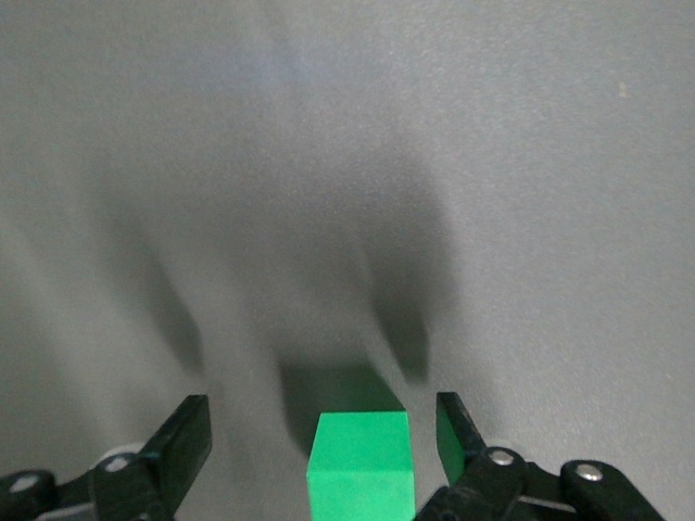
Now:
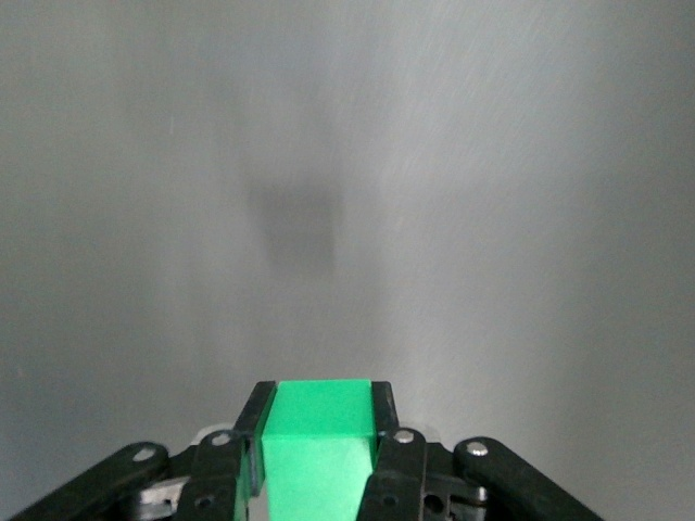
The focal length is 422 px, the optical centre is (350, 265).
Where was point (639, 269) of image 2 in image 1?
out of view
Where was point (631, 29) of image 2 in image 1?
out of view
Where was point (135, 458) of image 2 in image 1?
on the gripper
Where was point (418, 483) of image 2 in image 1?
on the gripper
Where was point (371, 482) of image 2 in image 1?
on the gripper
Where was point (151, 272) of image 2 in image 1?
out of view
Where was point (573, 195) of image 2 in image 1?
out of view
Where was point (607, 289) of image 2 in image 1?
out of view
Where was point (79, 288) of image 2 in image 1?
out of view
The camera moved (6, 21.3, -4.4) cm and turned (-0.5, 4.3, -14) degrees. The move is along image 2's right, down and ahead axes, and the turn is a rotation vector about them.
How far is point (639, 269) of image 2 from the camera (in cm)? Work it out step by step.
In image 1: out of view, so can't triangulate
Estimated depth ~ 23.5 cm
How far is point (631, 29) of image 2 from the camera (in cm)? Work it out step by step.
In image 1: out of view, so can't triangulate
Estimated depth ~ 20.8 cm
